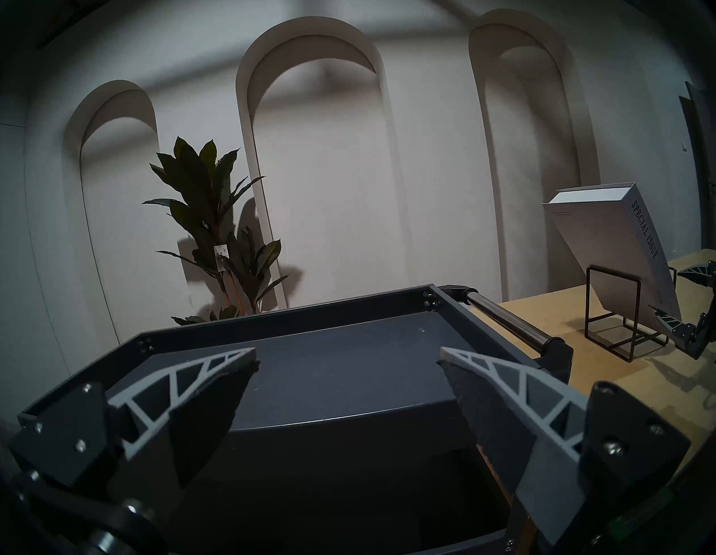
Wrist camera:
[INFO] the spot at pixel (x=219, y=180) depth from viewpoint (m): 1.200
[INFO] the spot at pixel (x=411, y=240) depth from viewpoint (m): 1.520
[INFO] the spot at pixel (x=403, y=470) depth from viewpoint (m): 0.480
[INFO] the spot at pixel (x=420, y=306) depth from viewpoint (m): 0.574
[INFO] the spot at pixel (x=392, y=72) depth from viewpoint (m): 1.340
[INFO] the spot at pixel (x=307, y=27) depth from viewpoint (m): 1.344
